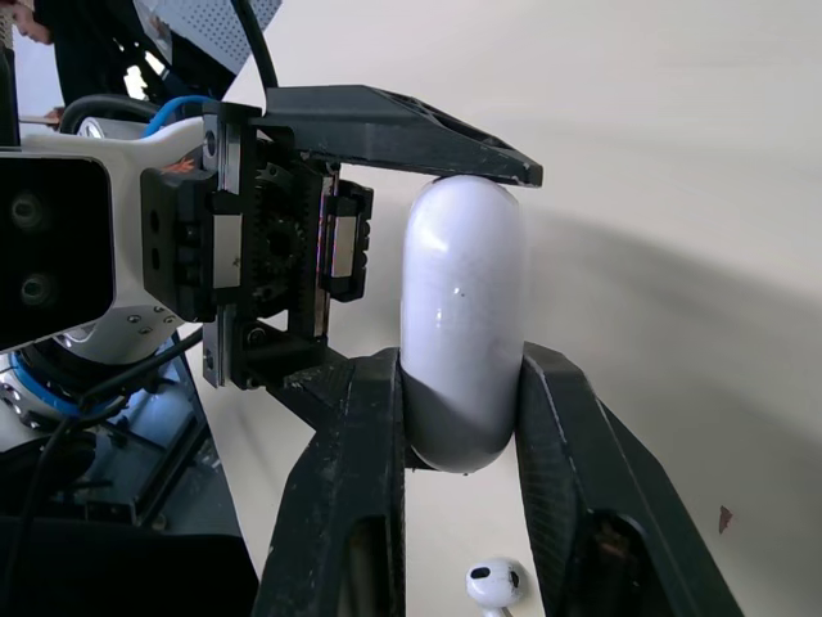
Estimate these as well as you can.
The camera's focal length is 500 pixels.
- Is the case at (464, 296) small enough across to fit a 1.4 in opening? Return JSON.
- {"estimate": true}
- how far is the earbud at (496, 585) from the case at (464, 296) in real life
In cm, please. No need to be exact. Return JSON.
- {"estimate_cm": 12}
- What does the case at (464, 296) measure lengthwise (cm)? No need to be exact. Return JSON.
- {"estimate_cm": 5}
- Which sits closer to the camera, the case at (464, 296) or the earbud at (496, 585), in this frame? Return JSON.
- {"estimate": "case"}
